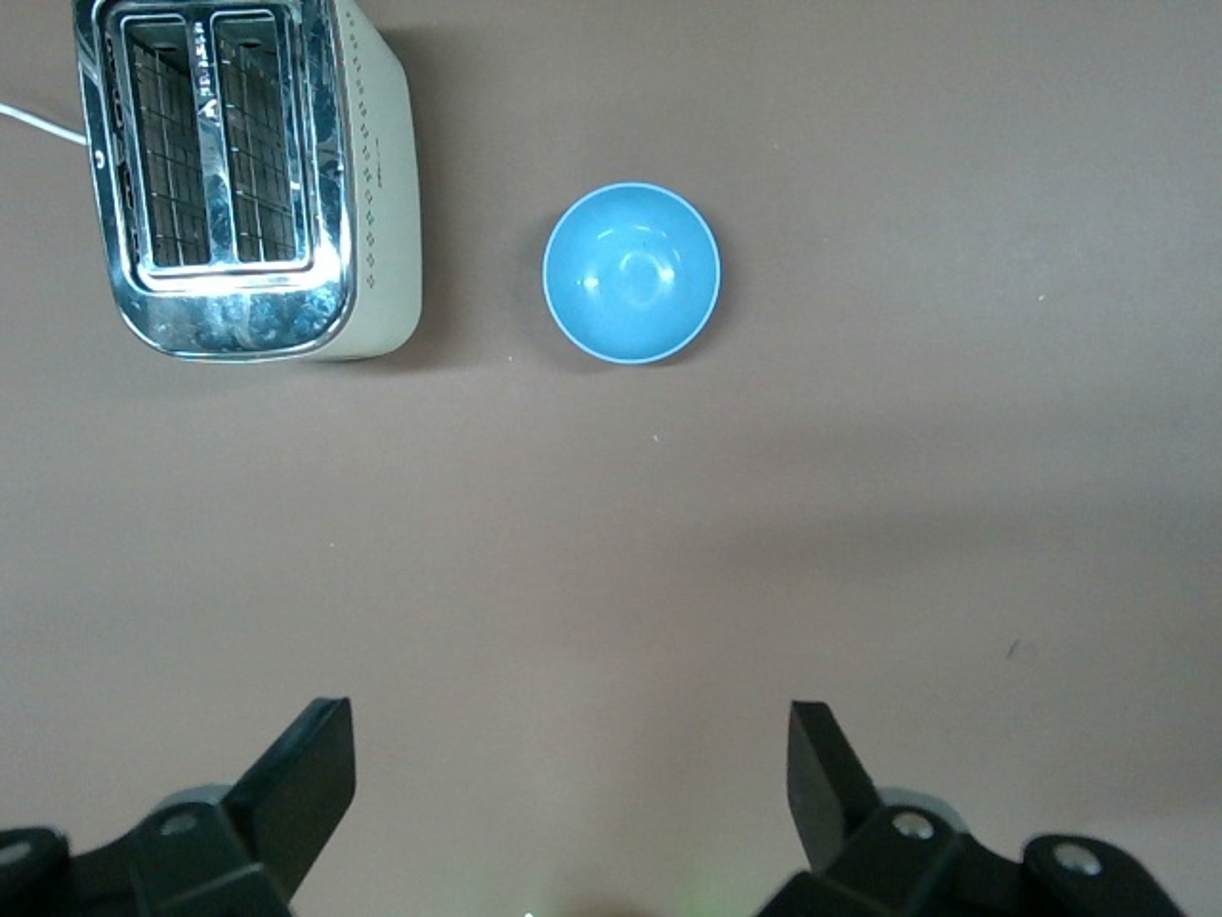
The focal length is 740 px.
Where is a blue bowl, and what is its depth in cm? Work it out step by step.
Position in the image: (631, 258)
Endpoints: (631, 184), (631, 362)
Size in the image = 362 − 184 = 178 px
Physical size ≈ 13.7 cm
Distance from the camera = focal length × physical size / size in the image = 740 × 13.7 / 178 = 57.0 cm
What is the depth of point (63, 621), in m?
0.663
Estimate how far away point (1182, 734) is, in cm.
67.2
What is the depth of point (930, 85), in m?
0.589
